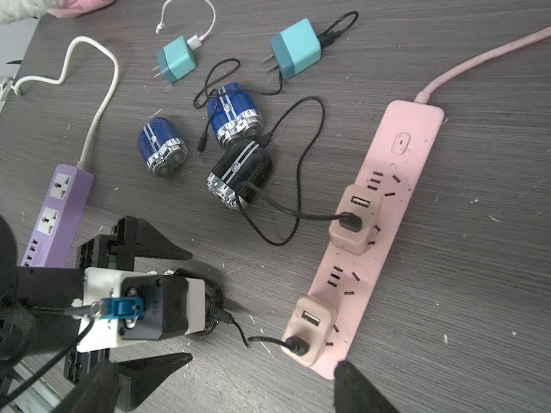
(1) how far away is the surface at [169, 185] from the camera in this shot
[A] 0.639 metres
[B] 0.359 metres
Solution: B
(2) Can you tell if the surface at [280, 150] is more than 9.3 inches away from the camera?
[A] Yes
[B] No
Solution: A
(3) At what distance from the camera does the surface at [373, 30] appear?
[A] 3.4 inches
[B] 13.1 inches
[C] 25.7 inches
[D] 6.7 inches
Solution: B
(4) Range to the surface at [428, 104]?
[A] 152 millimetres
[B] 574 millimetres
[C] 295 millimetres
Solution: C
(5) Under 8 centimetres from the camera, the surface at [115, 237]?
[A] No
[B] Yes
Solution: A
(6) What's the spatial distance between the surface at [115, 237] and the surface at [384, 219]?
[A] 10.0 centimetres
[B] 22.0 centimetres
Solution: B
